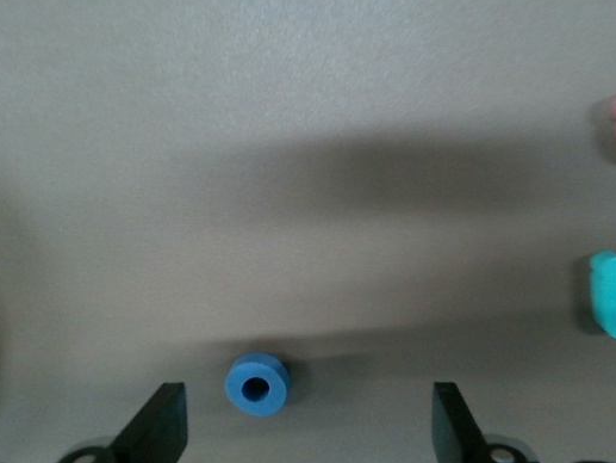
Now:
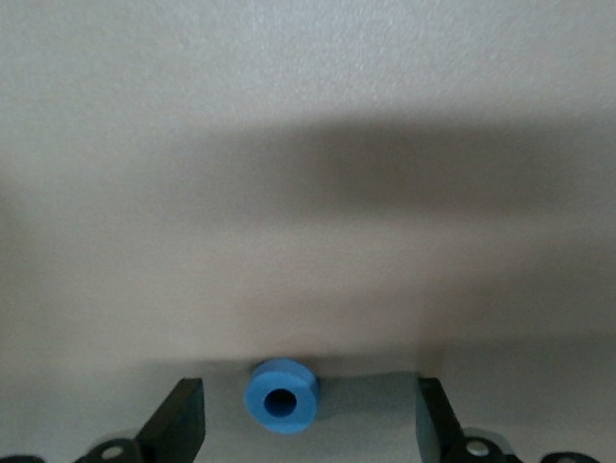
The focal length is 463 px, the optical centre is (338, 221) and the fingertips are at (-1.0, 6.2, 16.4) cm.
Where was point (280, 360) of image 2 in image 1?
[255, 353]
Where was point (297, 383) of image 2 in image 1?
[269, 372]
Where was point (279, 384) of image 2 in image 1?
[254, 374]
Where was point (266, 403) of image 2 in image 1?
[243, 390]
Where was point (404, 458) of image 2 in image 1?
[364, 435]
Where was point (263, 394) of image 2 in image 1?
[241, 382]
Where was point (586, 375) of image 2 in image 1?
[508, 358]
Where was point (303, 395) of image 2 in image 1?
[275, 382]
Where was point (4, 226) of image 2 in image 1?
[17, 237]
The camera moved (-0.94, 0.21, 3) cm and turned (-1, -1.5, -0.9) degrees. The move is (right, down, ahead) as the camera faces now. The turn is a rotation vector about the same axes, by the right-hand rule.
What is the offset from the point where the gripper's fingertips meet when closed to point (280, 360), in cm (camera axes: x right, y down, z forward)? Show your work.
Same point in image 1: (255, 353)
Lens distortion: small
Without the rotation = (255, 353) rotated by (1, 1.5, 0.9) degrees = (266, 343)
Parallax in y = 343 - 360 = -17 px
Pixels from centre = 343 - 221 = 122 px
Depth = (focal length * move down - pixels from centre * move ahead) / parallax = (463 * 0.21 - 122 * 3) / (-17) = (97.23 - 366) / (-17) = -268.77 / (-17) = 15.8 cm
Right of the camera = (x - centre x) * depth / focal length = (280 - 338) * 15.8 / 463 = -2.0 cm
Down from the camera = (y - centre y) * depth / focal length = (360 - 221) * 15.8 / 463 = 4.7 cm
From the fingertips = (right, down, depth) - fingertips = (-2.0, 4.7, 15.8) - (-1.0, 6.2, 16.4) = (-1.0, -1.5, -0.6) cm
If I closed now, would that point be between the fingertips? maybe
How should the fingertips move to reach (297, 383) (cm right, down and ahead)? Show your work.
Same point in image 1: (269, 372)
Lens distortion: small
Without the rotation = (269, 372) rotated by (1, 1.5, 0.9) degrees = (279, 362)
Parallax in y = 362 - 383 = -21 px
Pixels from centre = 362 - 221 = 141 px
Depth = (focal length * move down - pixels from centre * move ahead) / parallax = (463 * 0.21 - 141 * 3) / (-21) = (97.23 - 423) / (-21) = -325.77 / (-21) = 15.5 cm
Right of the camera = (x - centre x) * depth / focal length = (297 - 338) * 15.5 / 463 = -1.4 cm
Down from the camera = (y - centre y) * depth / focal length = (383 - 221) * 15.5 / 463 = 5.4 cm
From the fingertips = (right, down, depth) - fingertips = (-1.4, 5.4, 15.5) - (-1.0, 6.2, 16.4) = (-0.4, -0.8, -0.9) cm
If I closed now, would that point be between the fingertips? yes
